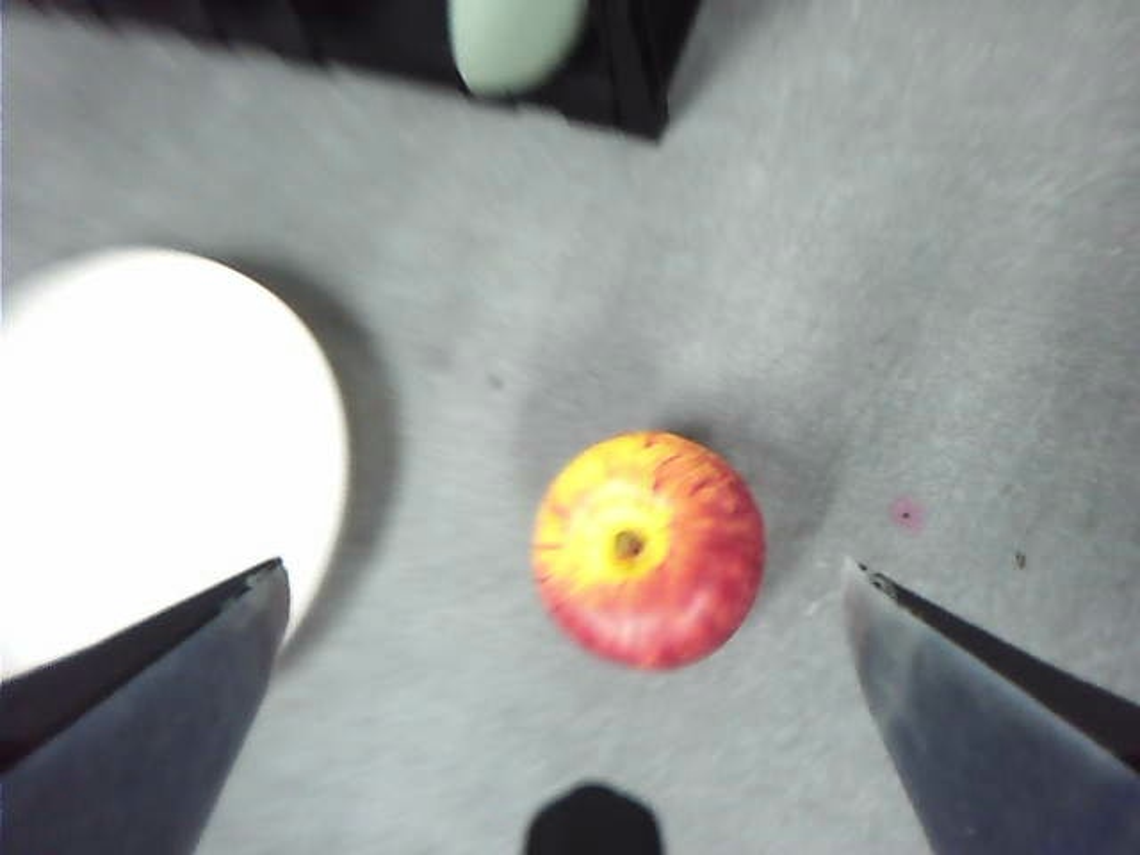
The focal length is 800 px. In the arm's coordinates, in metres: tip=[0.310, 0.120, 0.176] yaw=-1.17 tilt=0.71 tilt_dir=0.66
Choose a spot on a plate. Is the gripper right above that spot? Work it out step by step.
Plate: pixel (152, 446)
Spot straight below the gripper: (656, 621)
Error right in the picture: about -0.217 m
Error up in the picture: about 0.077 m
Picture right, in the arm's axes = (cos(yaw), sin(yaw)) = (cos(-1.17), sin(-1.17)) = (0.390, -0.921)
Picture up, in the arm's axes = (-sin(yaw), cos(yaw)) = (0.921, 0.390)
Move = error right * picture right + error up * picture up = -0.217 * (0.390, -0.921) + 0.077 * (0.921, 0.390) = (-0.014, 0.230) m
Target = tip + move = (0.310, 0.120) + (-0.014, 0.230) = (0.296, 0.350) m
Length of the move = sqrt((-0.014)^2 + 0.230^2) = 0.230 m
Lined up (within 0.02 m)? 0.230 >= 0.02, so no
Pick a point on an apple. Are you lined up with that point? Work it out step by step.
Apple: pixel (651, 549)
Spot straight below the gripper: (656, 621)
Error right in the picture: about -0.001 m
Error up in the picture: about 0.020 m
Picture right, in the arm's axes = (cos(yaw), sin(yaw)) = (cos(-1.17), sin(-1.17)) = (0.390, -0.921)
Picture up, in the arm's axes = (-sin(yaw), cos(yaw)) = (0.921, 0.390)
Move = error right * picture right + error up * picture up = -0.001 * (0.390, -0.921) + 0.020 * (0.921, 0.390) = (0.018, 0.009) m
Target = tip + move = (0.310, 0.120) + (0.018, 0.009) = (0.328, 0.129) m
Length of the move = sqrt(0.018^2 + 0.009^2) = 0.02012 m
Lined up (within 0.02 m)? 0.02012 >= 0.02, so no
